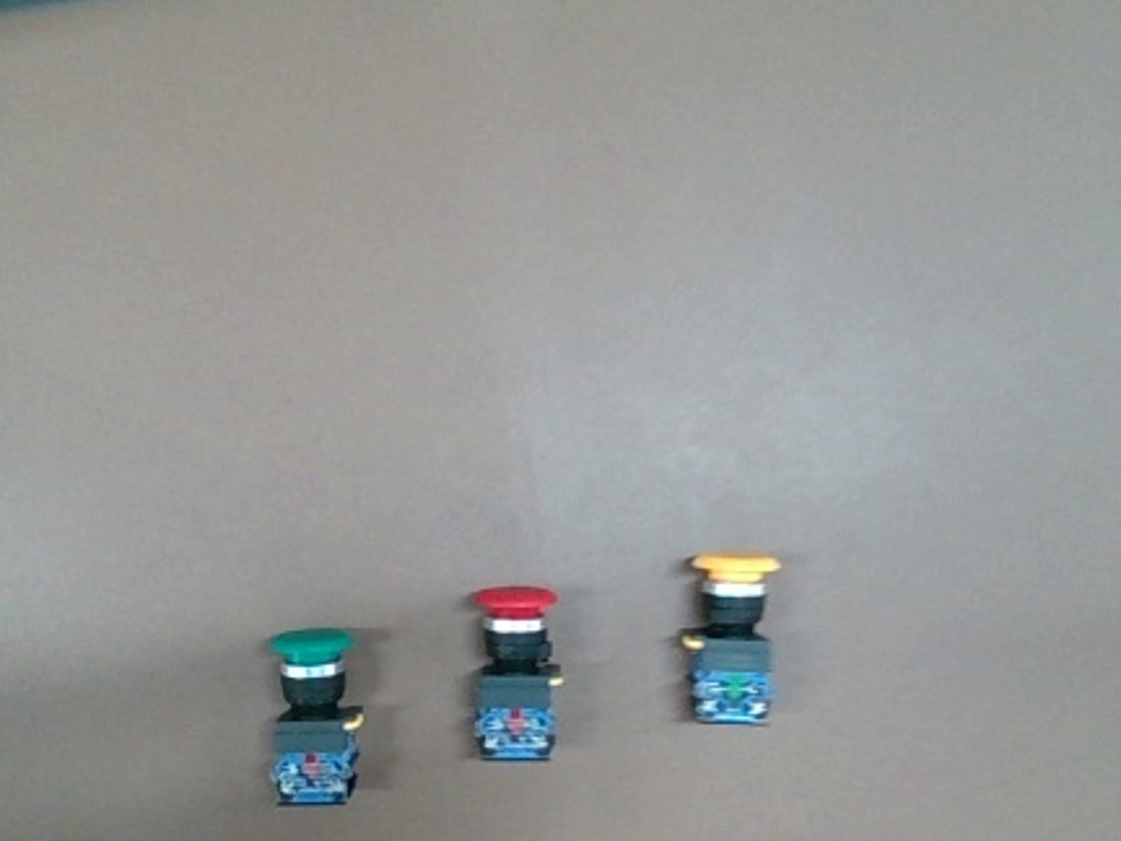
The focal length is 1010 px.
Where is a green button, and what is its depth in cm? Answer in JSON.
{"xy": [307, 650], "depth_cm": 45.1}
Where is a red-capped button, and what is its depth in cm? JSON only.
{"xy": [504, 600], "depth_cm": 45.3}
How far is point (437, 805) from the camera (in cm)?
48.4
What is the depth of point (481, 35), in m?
0.47
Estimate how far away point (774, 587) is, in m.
0.48
